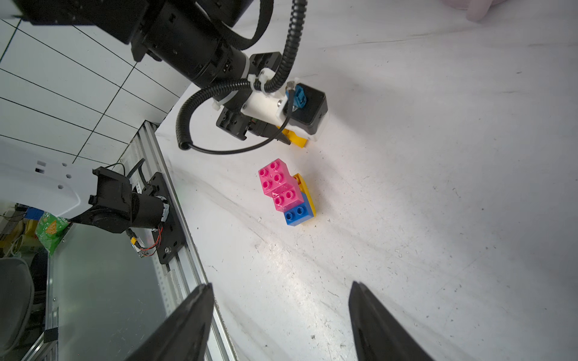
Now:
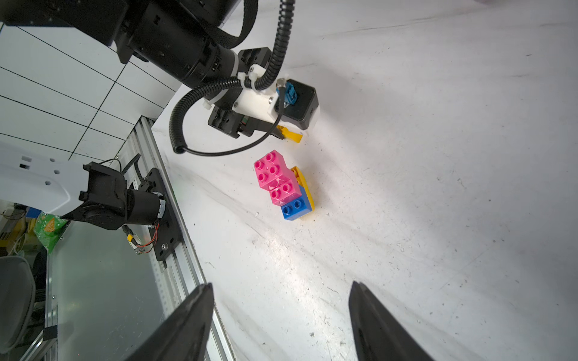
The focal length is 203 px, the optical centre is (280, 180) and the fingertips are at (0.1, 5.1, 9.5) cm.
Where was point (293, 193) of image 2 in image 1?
[296, 200]
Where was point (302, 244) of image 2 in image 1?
[304, 249]
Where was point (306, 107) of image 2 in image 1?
[315, 111]
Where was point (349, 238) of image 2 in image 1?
[349, 244]
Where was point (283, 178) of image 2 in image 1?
[286, 186]
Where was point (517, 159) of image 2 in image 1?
[508, 171]
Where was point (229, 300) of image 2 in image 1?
[231, 303]
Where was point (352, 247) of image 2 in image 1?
[352, 252]
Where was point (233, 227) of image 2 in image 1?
[236, 232]
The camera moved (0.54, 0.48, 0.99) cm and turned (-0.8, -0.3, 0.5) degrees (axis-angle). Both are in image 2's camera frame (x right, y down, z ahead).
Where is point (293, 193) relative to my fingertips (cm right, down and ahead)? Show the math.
Same point in image 1: (296, 200)
Lens distortion: small
Corrected for the turn = (296, 200) rotated by (0.8, 0.3, -0.5) degrees = (297, 197)
Shift in x = 297 - 293 = 4 px, too small to triangulate
Depth ≈ 23.3 cm
Right of the camera = (x - centre x) · depth / focal length = (293 - 280) · 23.3 / 203 = 1.5 cm
Down from the camera = (y - centre y) · depth / focal length = (193 - 180) · 23.3 / 203 = 1.5 cm
From the fingertips = (right, down, depth) - fingertips = (1.5, 1.5, 23.3) - (0.1, 5.1, 9.5) = (1.4, -3.6, 13.8) cm
Would the fingertips close on that exact spot? no
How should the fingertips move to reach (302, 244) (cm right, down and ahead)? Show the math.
Same point in image 1: (304, 249)
Lens distortion: small
Corrected for the turn = (304, 249) rotated by (0.8, 0.3, -0.5) degrees = (306, 246)
Shift in x = 306 - 302 = 4 px, too small to triangulate
Depth ≈ 26.8 cm
Right of the camera ≈ 2.9 cm
Down from the camera ≈ 7.9 cm
From the fingertips = (right, down, depth) - fingertips = (2.9, 7.9, 26.8) - (0.1, 5.1, 9.5) = (2.8, 2.8, 17.3) cm
Would the fingertips close on that exact spot? no
